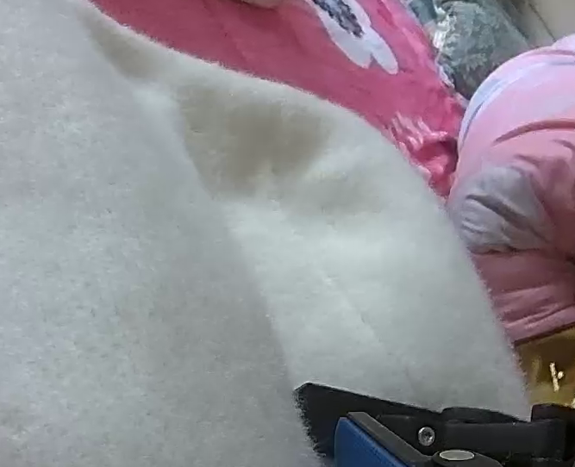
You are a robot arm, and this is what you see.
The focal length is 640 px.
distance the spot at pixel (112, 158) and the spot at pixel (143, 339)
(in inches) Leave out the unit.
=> 1.6
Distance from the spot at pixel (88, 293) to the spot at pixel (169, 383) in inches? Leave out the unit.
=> 0.9
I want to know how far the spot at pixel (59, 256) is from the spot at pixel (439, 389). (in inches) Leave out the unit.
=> 5.3
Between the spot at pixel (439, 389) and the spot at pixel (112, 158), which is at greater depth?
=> spot at pixel (439, 389)
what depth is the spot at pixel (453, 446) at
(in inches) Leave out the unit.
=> 6.9
